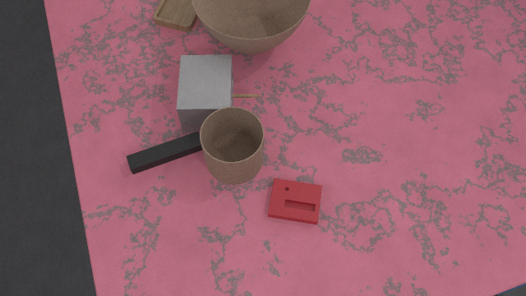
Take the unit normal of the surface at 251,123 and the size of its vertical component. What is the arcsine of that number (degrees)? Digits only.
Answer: 1
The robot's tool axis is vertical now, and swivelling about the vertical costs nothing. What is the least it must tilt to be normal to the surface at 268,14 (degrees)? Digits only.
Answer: 53
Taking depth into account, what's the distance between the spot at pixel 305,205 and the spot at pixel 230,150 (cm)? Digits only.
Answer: 13
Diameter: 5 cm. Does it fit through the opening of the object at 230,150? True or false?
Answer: true
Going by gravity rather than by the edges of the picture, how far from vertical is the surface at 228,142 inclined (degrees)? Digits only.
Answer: 90
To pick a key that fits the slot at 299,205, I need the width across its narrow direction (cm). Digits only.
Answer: 1
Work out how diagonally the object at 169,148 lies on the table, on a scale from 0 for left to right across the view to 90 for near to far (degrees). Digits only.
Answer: 22
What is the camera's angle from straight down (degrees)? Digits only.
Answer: 27
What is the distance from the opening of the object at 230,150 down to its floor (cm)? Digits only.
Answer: 7
